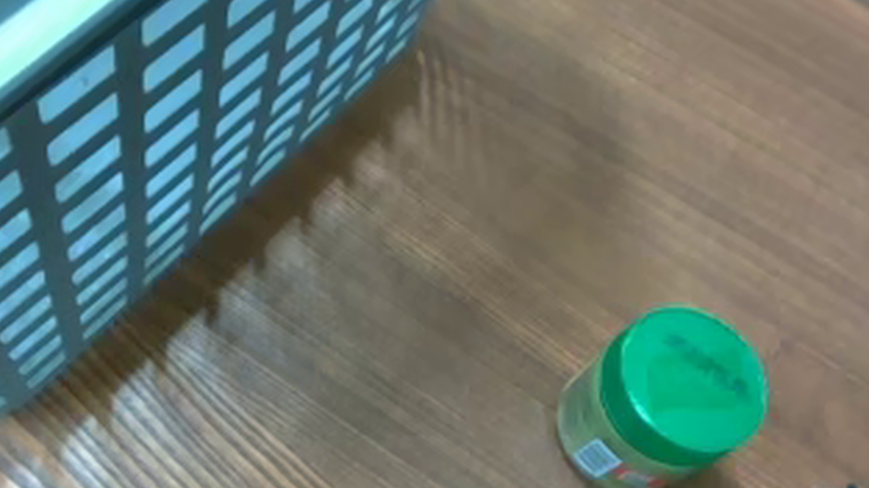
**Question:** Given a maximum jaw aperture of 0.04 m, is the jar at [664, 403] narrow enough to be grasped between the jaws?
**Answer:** no

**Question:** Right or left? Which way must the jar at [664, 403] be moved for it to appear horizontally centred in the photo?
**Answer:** left

